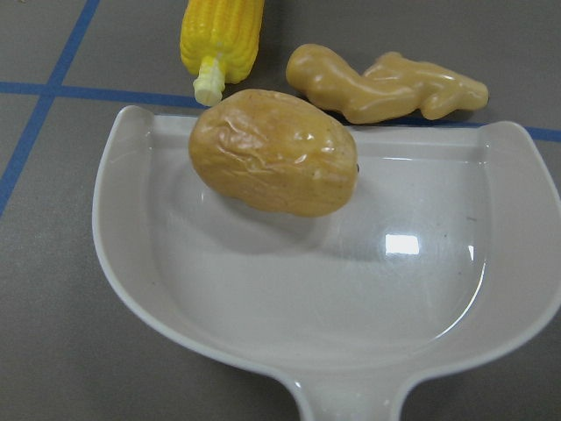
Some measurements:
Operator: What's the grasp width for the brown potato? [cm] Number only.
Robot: 5.9
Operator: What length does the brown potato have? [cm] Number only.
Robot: 8.7
